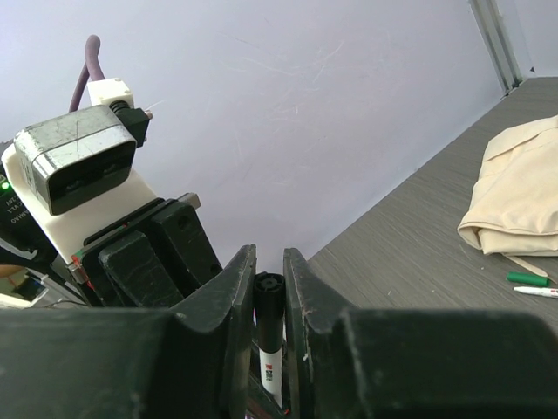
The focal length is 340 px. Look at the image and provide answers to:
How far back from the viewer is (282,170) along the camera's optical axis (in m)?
0.74

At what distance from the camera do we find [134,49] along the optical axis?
0.59m

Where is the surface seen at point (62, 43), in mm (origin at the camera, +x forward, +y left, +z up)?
(560, 350, 281)

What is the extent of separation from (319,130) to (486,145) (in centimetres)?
31.7

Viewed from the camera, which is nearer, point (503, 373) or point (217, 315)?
point (503, 373)

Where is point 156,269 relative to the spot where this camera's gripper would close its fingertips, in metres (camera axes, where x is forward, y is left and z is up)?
(0.024, 0.058, -0.010)

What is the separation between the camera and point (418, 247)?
55.0 centimetres

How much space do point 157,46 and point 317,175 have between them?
1.329 ft

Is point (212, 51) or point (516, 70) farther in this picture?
point (516, 70)

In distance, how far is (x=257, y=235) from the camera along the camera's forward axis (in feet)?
2.56

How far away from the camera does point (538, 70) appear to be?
0.69m

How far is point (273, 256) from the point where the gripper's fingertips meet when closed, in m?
0.67

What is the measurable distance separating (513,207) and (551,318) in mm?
139

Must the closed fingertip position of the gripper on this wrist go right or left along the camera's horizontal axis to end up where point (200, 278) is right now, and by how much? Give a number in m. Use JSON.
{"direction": "left", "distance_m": 0.039}

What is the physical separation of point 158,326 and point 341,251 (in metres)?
0.65

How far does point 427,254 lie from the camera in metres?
0.53

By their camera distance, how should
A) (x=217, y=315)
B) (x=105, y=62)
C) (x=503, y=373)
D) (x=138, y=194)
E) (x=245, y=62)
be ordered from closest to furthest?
(x=503, y=373)
(x=217, y=315)
(x=138, y=194)
(x=105, y=62)
(x=245, y=62)

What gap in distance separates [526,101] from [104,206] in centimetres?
74.7

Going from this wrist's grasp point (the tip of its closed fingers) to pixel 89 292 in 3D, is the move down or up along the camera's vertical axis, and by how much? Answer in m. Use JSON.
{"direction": "down", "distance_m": 0.022}

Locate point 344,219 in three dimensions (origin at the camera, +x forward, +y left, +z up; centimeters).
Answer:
(82.8, -17.0, -1.5)

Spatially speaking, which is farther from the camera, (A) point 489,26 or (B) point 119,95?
(A) point 489,26

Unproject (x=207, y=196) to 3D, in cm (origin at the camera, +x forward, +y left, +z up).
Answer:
(71.9, 14.1, 3.5)

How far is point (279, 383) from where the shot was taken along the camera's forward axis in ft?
0.52

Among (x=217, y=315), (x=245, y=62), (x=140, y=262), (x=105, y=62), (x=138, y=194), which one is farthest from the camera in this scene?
(x=245, y=62)

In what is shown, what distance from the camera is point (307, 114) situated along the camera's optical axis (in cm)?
71.5

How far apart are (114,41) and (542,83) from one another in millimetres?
781

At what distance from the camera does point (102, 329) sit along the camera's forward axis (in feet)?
0.11
